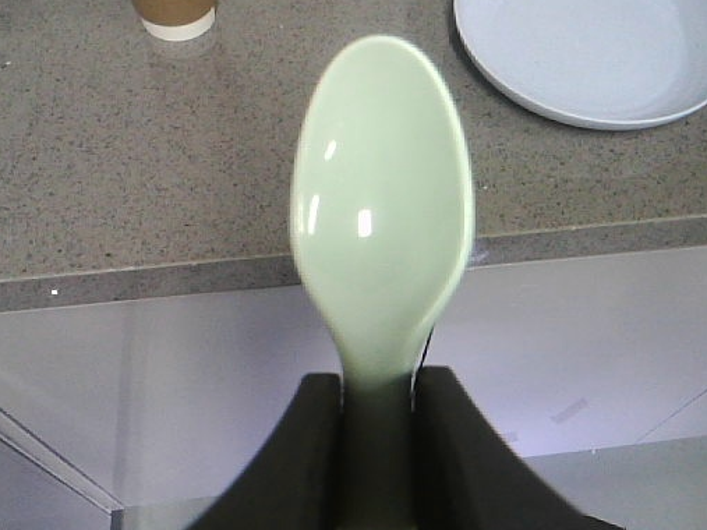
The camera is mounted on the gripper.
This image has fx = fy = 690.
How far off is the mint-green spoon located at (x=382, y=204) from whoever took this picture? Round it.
0.12 metres
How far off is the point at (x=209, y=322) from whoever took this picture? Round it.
0.53 metres
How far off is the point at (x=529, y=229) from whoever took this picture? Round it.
0.46 metres
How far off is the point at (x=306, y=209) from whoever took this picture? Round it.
0.12 metres
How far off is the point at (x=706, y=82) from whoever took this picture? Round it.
0.51 metres
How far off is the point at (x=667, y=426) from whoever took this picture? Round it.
1.04 metres
